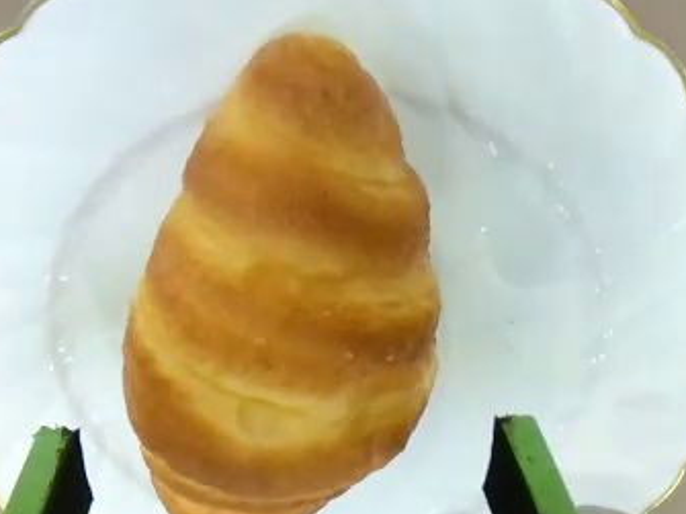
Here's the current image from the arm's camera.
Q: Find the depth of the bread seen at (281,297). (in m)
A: approx. 0.134 m
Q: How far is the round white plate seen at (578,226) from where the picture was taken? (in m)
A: approx. 0.166 m
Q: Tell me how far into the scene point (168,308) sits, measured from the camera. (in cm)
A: approx. 14.1 cm
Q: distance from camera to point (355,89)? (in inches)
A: approx. 5.2 in
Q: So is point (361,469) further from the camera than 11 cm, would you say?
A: yes
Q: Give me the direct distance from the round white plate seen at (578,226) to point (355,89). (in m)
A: approx. 0.067 m
